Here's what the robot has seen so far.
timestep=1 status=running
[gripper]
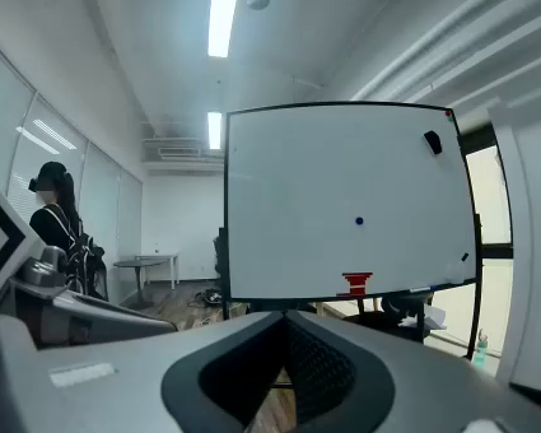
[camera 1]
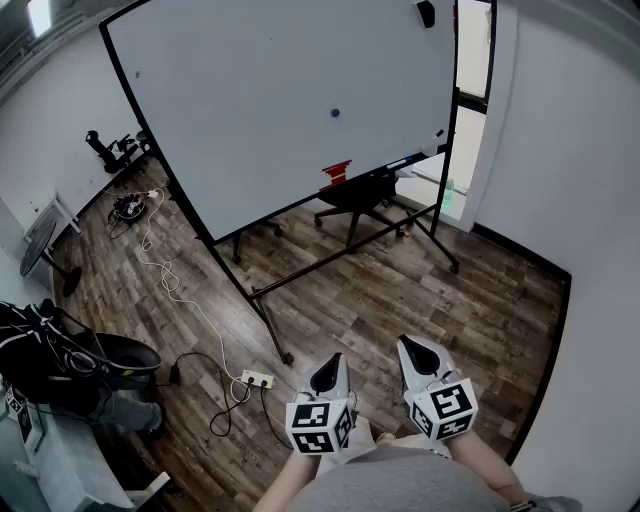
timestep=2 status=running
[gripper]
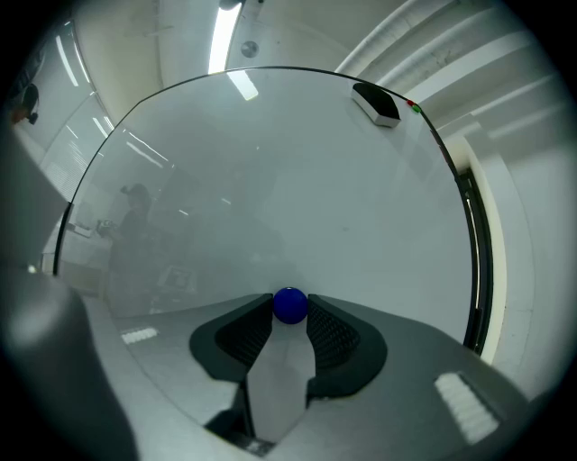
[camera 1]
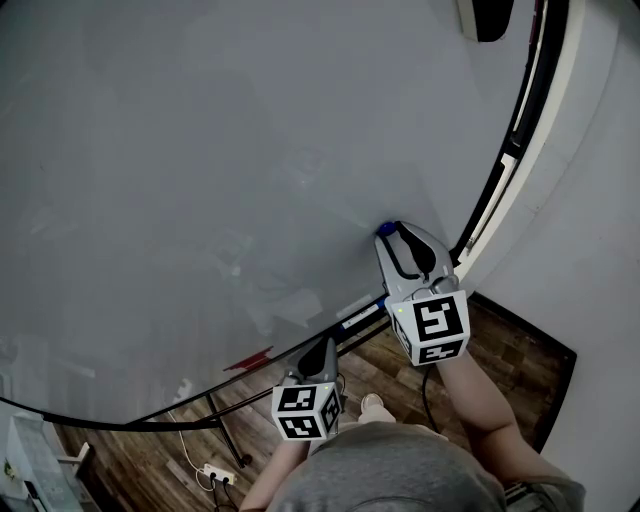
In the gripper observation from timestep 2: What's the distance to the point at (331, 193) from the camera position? 13.4 centimeters.
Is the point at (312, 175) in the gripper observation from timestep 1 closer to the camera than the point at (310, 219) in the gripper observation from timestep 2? No.
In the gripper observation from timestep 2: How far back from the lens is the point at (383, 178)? 14.2 centimeters.
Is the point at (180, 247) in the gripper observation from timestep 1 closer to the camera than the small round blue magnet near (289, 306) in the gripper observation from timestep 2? No.
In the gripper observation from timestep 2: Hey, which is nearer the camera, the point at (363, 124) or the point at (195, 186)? The point at (195, 186).
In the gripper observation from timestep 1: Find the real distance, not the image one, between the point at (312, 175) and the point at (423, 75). 95.8 centimeters.
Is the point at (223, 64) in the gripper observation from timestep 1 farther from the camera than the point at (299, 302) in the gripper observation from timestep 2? Yes.
